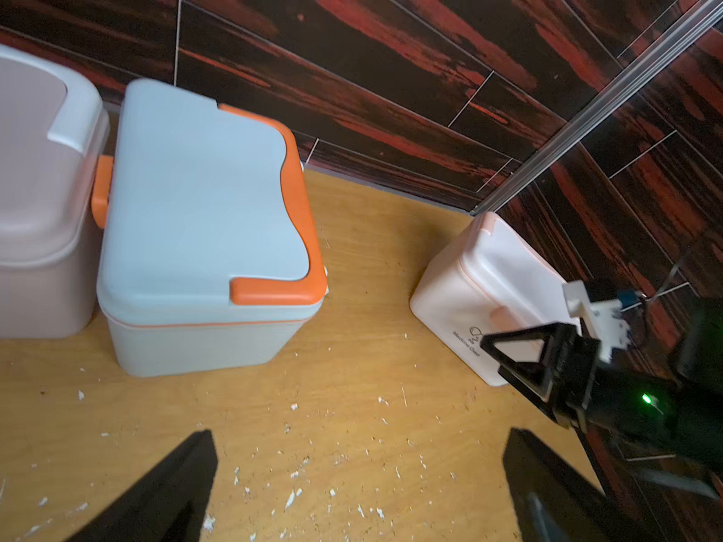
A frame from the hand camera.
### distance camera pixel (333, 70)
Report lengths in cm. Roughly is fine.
45

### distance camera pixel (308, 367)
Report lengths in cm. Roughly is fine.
37

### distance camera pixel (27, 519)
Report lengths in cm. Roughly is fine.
21

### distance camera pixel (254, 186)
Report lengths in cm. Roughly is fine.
26

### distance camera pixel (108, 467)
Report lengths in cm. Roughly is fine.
24

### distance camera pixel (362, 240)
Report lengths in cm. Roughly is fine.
55

